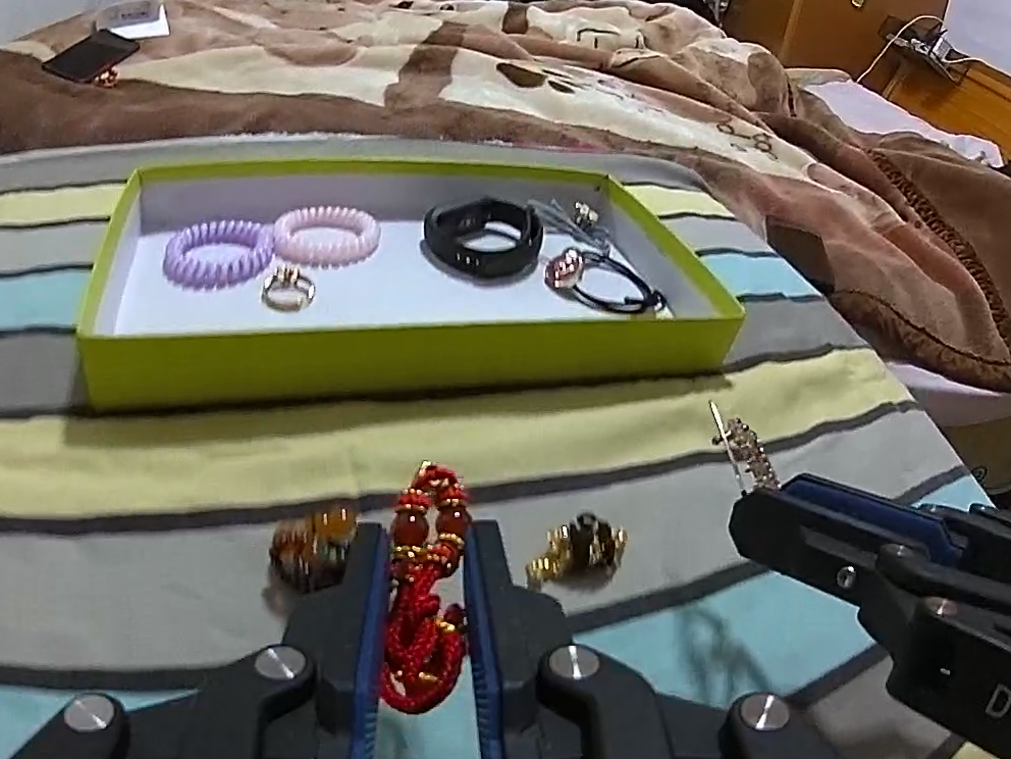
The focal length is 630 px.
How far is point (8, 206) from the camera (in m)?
0.315
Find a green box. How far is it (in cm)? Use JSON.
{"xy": [264, 357], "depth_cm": 21.1}
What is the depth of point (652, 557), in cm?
19.6
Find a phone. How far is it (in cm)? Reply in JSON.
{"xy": [100, 49], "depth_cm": 72.7}
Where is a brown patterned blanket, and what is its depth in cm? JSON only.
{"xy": [954, 265], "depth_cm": 59.3}
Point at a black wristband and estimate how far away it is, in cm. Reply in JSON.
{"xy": [450, 223], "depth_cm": 32.6}
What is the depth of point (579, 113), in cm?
77.2
